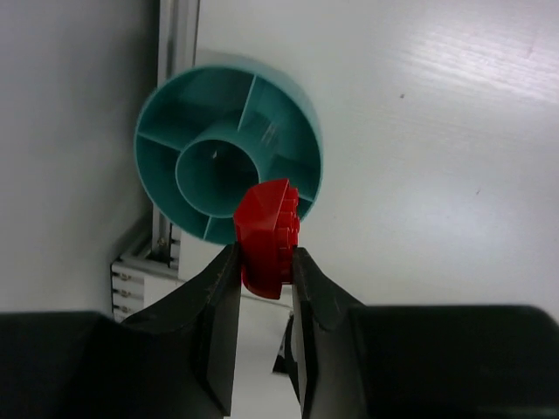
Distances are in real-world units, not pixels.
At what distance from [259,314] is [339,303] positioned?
386 mm

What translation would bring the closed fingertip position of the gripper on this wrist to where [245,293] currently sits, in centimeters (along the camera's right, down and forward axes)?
(-4.1, 8.9, 28.9)

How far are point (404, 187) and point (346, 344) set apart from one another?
334 millimetres

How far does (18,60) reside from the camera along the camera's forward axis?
0.247 metres

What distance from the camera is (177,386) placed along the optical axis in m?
0.062

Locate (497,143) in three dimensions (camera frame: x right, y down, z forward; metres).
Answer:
(0.204, -0.063, 0.322)

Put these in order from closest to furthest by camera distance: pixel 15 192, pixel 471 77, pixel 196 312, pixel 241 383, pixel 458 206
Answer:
pixel 196 312
pixel 15 192
pixel 471 77
pixel 458 206
pixel 241 383

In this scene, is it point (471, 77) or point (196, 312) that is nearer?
point (196, 312)

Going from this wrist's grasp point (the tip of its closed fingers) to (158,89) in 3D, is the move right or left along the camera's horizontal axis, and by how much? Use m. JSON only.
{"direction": "left", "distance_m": 0.080}

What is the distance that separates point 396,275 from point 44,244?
0.374 m

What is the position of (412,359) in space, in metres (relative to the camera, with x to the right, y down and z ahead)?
(0.012, 0.014, 0.031)

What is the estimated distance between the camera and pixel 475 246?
1.224 feet

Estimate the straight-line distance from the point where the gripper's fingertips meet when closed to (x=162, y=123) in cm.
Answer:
18.6

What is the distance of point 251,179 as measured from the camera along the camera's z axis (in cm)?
31.4

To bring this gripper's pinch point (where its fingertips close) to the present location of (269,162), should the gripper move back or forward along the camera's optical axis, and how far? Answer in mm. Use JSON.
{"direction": "forward", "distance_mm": 126}

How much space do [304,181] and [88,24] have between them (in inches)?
9.42

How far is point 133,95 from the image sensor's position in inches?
15.77

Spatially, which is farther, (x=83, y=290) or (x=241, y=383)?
(x=241, y=383)

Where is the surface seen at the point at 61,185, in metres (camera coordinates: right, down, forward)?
(-0.213, -0.023, 0.326)

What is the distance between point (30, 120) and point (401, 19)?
315 mm

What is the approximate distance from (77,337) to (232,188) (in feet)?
0.847

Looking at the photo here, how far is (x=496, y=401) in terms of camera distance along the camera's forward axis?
0.029 meters

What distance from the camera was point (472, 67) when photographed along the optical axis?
296 millimetres

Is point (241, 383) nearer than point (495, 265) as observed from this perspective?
No

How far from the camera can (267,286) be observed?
142mm

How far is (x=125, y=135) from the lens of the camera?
1.343 ft

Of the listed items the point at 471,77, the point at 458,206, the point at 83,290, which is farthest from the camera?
the point at 83,290
